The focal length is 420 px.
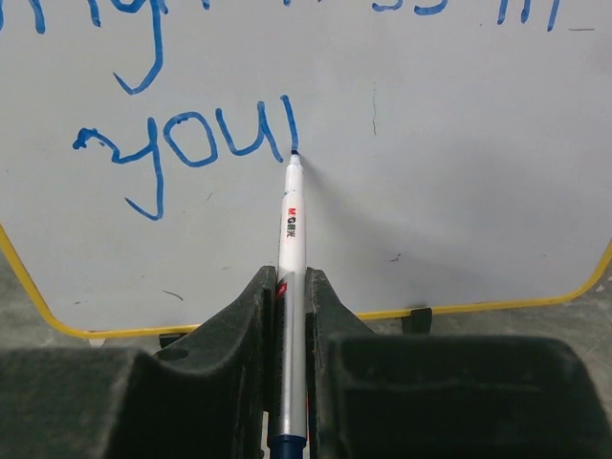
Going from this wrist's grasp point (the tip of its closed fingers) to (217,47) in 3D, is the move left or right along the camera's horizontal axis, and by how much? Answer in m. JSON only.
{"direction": "left", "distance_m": 0.032}

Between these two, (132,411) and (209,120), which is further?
(209,120)

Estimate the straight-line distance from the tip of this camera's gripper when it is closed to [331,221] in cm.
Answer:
7.8

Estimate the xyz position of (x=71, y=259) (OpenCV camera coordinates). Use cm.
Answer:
(-12.7, 1.6, 22.4)

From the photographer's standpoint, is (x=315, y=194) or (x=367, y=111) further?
(x=315, y=194)

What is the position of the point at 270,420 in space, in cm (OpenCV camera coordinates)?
(-0.9, 4.8, 10.4)

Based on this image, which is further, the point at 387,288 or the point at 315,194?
the point at 387,288

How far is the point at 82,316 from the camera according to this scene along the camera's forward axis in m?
0.250

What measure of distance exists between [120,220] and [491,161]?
0.191 metres

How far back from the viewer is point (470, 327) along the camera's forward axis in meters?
0.298

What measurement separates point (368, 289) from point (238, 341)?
17.8cm

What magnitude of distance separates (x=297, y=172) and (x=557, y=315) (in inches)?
9.50

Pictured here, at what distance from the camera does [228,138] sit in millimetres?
190

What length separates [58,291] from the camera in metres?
0.237

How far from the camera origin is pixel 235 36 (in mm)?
165

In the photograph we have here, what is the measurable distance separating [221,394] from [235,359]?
1.3 centimetres

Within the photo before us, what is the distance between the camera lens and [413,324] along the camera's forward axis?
0.891ft

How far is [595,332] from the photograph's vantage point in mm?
301

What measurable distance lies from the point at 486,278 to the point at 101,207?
224 millimetres

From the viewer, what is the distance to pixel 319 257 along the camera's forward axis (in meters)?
0.237

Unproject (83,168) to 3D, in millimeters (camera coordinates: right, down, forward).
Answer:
(-104, -28, 194)

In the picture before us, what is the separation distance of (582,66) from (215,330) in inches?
7.57

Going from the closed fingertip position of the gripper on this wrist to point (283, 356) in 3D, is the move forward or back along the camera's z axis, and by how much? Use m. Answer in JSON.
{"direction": "back", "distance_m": 0.034}

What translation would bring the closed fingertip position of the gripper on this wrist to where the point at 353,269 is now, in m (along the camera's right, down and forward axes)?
(0.032, 0.005, 0.094)

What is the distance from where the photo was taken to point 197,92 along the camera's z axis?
17.7 centimetres

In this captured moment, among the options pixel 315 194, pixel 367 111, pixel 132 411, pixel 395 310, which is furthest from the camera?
pixel 395 310

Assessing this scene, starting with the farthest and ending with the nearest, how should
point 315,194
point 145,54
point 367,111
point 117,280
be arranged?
1. point 117,280
2. point 315,194
3. point 367,111
4. point 145,54
